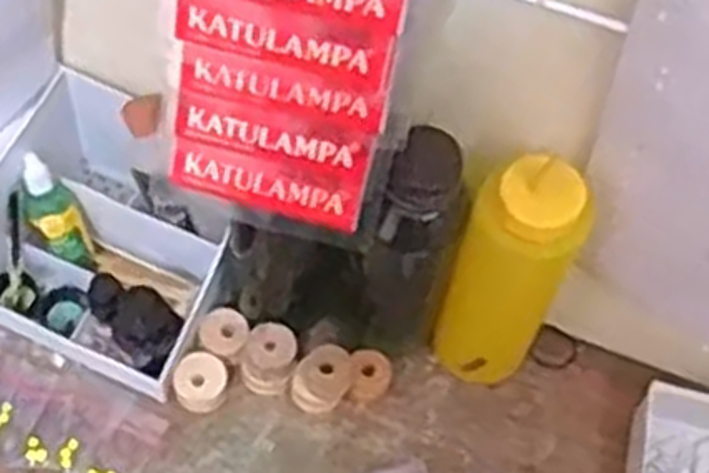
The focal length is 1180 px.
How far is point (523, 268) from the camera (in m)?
0.648
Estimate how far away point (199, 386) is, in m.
0.737
